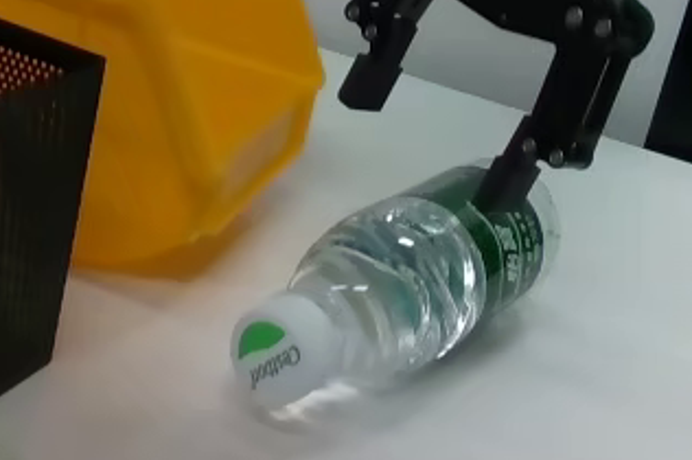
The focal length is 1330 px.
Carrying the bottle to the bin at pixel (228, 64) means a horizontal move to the left in the frame.
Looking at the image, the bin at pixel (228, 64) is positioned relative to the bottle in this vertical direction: up.
